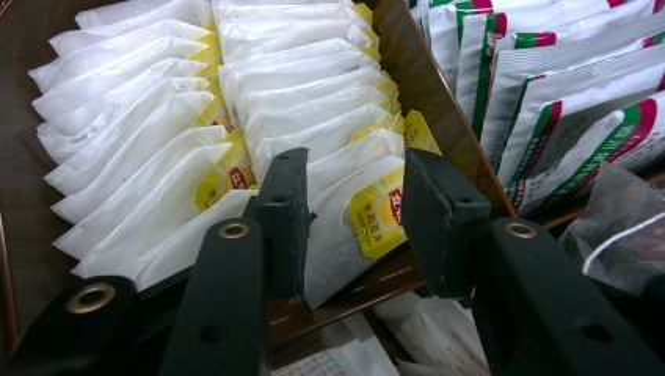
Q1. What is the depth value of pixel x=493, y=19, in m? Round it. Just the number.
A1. 0.11

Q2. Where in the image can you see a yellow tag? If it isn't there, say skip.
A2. x=372, y=221

